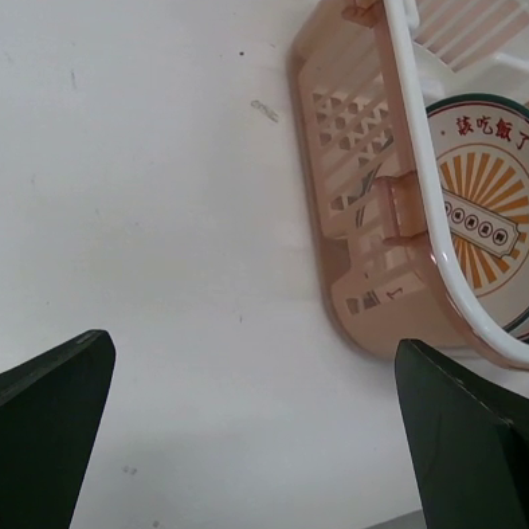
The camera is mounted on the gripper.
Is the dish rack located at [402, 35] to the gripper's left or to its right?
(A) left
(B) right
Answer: (B)
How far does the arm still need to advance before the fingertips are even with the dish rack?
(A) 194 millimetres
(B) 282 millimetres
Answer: (B)
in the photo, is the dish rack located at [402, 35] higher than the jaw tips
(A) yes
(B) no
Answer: (A)
